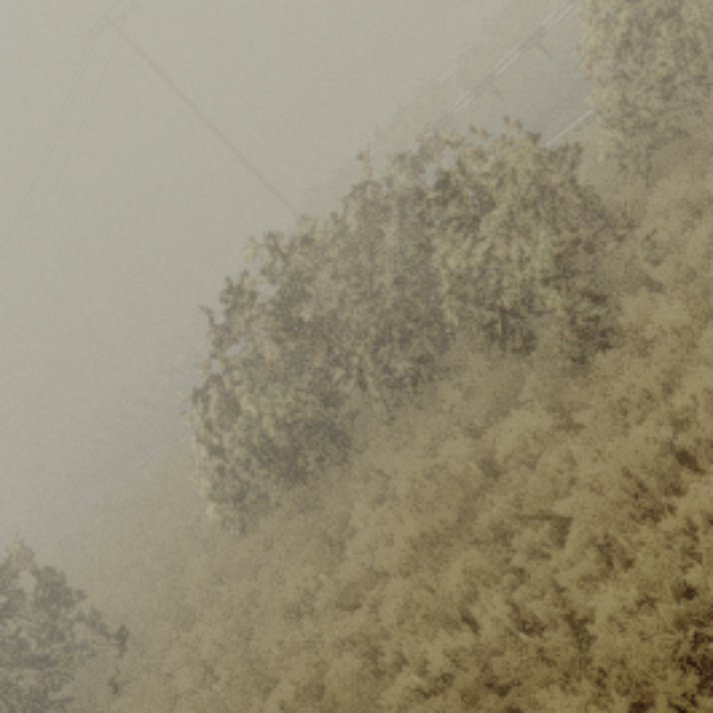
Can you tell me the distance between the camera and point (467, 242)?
10.4 meters

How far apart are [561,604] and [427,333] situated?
21.4ft

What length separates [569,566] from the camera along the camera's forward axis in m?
7.66

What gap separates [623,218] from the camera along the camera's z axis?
12121 mm

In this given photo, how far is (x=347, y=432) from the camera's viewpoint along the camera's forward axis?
1488 centimetres

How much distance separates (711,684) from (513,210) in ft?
22.1

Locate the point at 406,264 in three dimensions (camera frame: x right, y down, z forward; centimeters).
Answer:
(85, -140, 1385)

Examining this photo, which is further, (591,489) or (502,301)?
(502,301)

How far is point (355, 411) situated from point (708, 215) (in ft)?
22.7

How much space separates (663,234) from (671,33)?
297cm

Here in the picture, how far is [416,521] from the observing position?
990 centimetres

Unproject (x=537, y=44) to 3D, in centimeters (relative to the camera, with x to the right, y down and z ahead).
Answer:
(531, -880, 2541)

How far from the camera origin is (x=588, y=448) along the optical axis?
28.6ft

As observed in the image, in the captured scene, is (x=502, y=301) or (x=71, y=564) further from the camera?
(x=71, y=564)

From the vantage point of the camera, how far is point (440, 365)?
45.6ft

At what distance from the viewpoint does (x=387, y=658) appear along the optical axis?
8.91 meters

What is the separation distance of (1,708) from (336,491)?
787 centimetres

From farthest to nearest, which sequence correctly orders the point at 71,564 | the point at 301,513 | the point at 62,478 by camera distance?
the point at 62,478, the point at 71,564, the point at 301,513

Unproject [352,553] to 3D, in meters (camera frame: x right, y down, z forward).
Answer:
(-0.03, 2.70, 11.48)

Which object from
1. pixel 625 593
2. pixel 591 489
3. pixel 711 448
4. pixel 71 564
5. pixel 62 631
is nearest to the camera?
pixel 625 593
